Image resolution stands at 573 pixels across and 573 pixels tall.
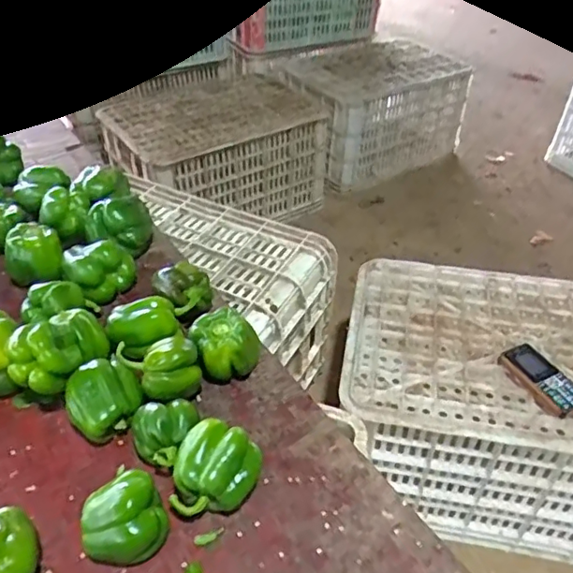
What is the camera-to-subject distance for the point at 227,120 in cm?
137.1

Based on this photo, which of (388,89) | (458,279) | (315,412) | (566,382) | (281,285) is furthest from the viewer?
(388,89)

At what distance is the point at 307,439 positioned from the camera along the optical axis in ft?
2.069

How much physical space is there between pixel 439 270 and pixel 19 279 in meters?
0.656

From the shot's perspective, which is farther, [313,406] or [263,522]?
[313,406]

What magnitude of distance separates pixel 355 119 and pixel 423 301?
2.693 feet

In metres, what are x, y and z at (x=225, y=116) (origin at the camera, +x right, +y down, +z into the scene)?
(-0.153, -0.424, 1.388)

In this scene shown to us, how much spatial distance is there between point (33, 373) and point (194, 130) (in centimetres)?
85.6

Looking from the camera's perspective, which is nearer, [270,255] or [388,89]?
[270,255]

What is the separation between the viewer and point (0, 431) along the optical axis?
623mm

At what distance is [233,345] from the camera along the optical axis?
0.645 metres

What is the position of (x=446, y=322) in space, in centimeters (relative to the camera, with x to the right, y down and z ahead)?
(24.7, 5.6, 86.0)

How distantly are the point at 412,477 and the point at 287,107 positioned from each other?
1060 mm

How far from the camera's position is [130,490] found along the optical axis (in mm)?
508

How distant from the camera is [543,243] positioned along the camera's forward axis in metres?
1.492

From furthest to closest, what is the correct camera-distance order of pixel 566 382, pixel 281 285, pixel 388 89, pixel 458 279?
pixel 388 89 → pixel 458 279 → pixel 281 285 → pixel 566 382

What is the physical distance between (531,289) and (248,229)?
48.0 centimetres

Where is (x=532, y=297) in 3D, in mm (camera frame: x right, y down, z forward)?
(402, 18, 910)

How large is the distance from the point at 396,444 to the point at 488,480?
0.452 feet

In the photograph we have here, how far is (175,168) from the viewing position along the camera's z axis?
4.074 ft

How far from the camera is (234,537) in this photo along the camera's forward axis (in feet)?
1.791

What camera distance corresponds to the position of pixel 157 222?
0.958 metres

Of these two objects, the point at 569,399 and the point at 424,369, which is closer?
the point at 569,399
